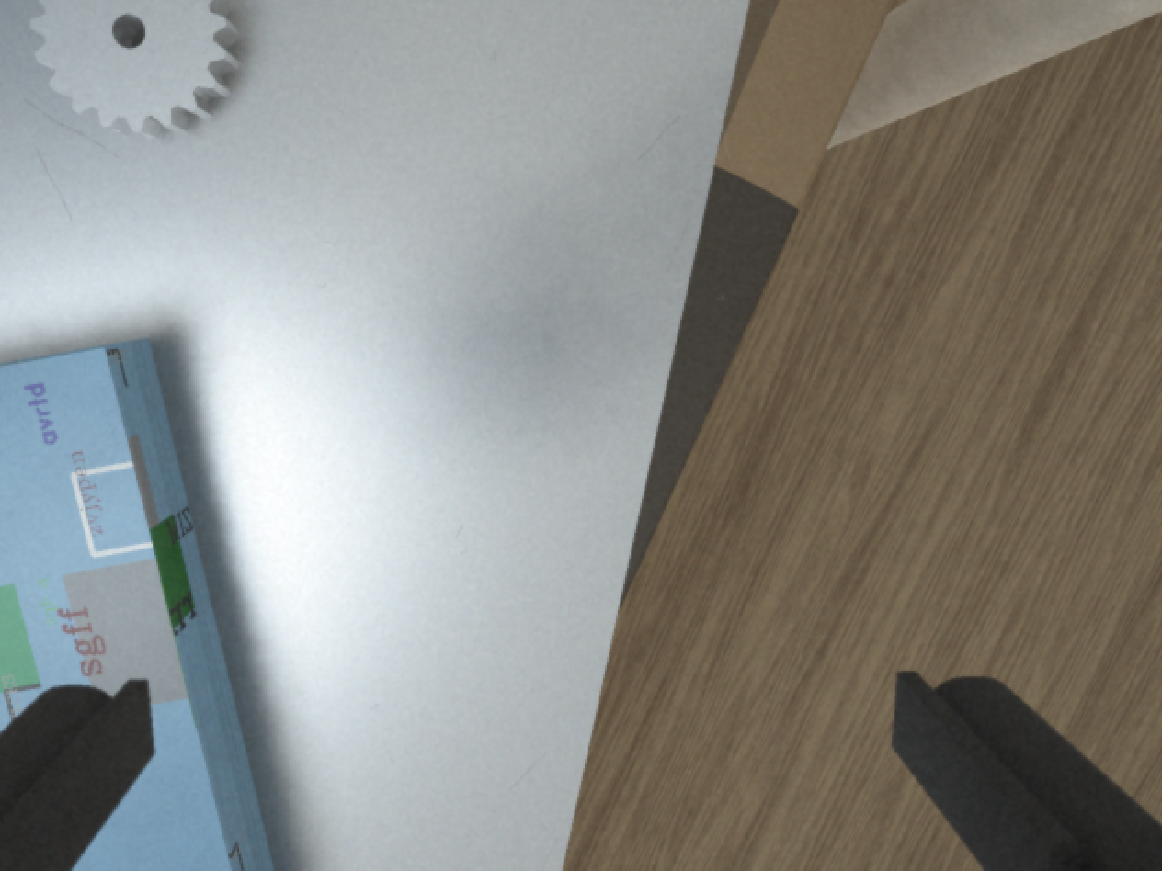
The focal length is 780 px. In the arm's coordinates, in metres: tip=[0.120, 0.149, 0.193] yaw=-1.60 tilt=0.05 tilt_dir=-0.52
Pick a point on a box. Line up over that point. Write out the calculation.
Box: at (37, 590)
Spot straight below the gripper: (507, 443)
Gap right in the picture ≈ -0.135 m
Gap up in the picture ≈ -0.035 m
Picture right, in the arm's axes = (cos(yaw), sin(yaw)) = (cos(-1.60), sin(-1.60)) = (-0.029, -1.000)
Picture up, in the arm's axes = (-sin(yaw), cos(yaw)) = (1.000, -0.029)
Move = gap right × picture right + gap up × picture up = -0.135 × (-0.029, -1.000) + (-0.035) × (1.000, -0.029) = (-0.031, 0.136) m
Target = tip + move = (0.120, 0.149) + (-0.031, 0.136) = (0.089, 0.285) m
Length of the move = √((-0.031)² + 0.136²) = 0.139 m
Lined up already (within 0.02 m)? 0.139 ≥ 0.02, so no
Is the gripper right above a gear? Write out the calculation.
Gear: at (109, 24)
Spot straight below the gripper: (507, 443)
Gap right in the picture ≈ -0.111 m
Gap up in the picture ≈ 0.125 m
Picture right, in the arm's axes = (cos(yaw), sin(yaw)) = (cos(-1.60), sin(-1.60)) = (-0.029, -1.000)
Picture up, in the arm's axes = (-sin(yaw), cos(yaw)) = (1.000, -0.029)
Move = gap right × picture right + gap up × picture up = -0.111 × (-0.029, -1.000) + 0.125 × (1.000, -0.029) = (0.128, 0.107) m
Target = tip + move = (0.120, 0.149) + (0.128, 0.107) = (0.248, 0.256) m
Length of the move = √(0.128² + 0.107²) = 0.167 m
Lined up (within 0.02 m)? 0.167 ≥ 0.02, so no
